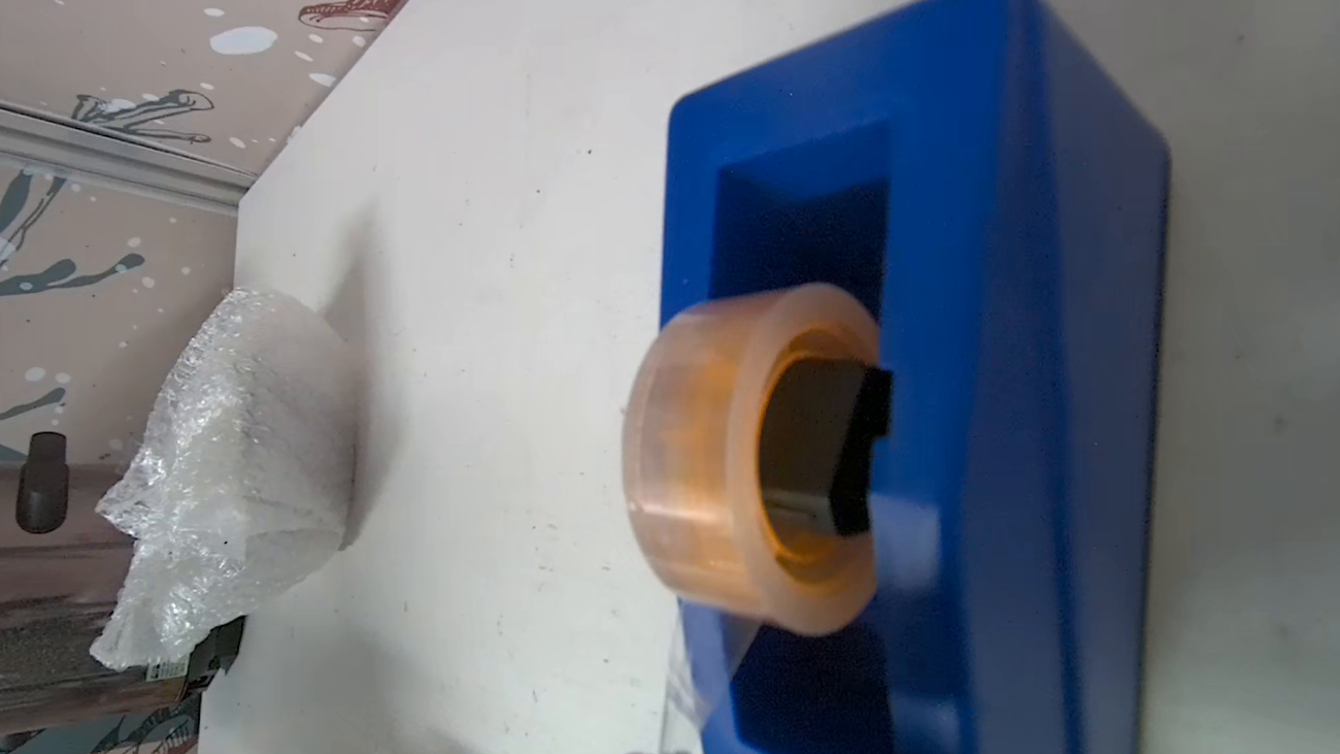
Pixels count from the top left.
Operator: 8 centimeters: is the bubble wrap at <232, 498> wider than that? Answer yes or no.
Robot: Yes
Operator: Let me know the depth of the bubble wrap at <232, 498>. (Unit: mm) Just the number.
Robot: 329
